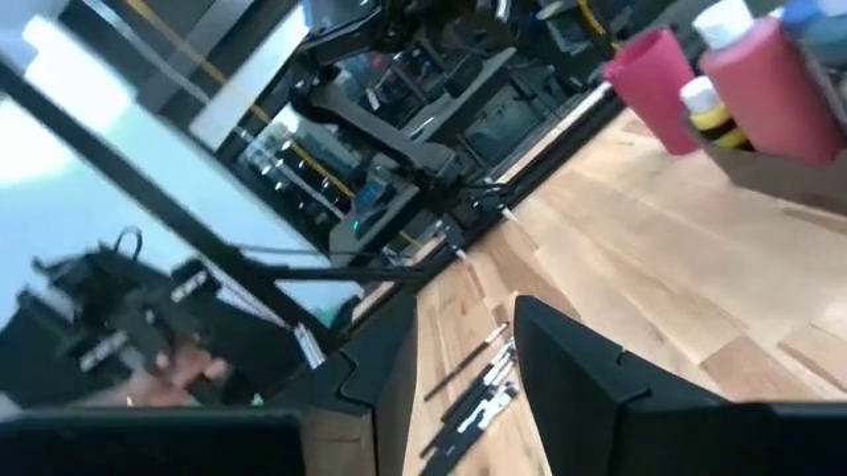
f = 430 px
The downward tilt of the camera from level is 16 degrees.
